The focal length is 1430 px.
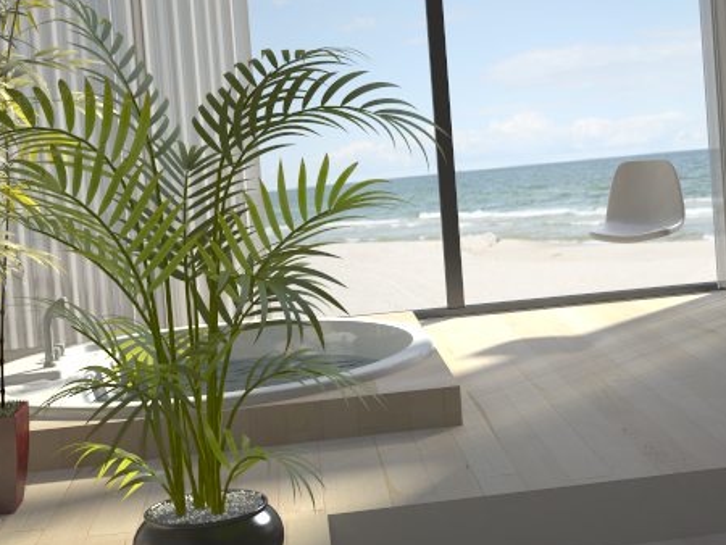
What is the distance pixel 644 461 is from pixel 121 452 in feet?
5.12

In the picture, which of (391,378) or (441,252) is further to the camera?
(441,252)

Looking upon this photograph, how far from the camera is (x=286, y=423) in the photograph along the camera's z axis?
4.48 m

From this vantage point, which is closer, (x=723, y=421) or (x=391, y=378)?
(x=723, y=421)

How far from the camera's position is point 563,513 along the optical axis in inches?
146

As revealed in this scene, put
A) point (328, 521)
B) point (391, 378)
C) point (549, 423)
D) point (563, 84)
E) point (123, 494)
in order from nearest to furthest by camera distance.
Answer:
point (328, 521), point (123, 494), point (549, 423), point (391, 378), point (563, 84)

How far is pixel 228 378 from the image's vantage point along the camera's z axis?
18.2 ft

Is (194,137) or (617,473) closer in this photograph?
(617,473)

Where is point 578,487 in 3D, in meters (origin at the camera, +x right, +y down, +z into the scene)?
(0.56, 0.56, 3.71)

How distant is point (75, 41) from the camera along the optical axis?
20.8 ft

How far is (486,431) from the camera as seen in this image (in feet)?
14.4

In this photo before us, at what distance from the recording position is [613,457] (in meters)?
3.95

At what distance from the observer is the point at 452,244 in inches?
262

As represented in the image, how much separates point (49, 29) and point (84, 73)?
237 mm

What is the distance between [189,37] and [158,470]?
2.58m

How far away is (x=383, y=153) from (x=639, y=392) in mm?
12291

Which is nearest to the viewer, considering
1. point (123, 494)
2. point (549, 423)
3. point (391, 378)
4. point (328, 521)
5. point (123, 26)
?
point (328, 521)

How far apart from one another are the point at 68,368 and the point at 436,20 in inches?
91.9

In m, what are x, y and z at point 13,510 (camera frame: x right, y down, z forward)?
(-0.92, 0.62, 4.01)

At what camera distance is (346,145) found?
55.2ft

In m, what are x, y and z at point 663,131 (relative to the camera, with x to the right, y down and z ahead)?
(3.56, -1.66, 16.62)

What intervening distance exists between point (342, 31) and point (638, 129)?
3.67m

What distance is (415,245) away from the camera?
1700cm
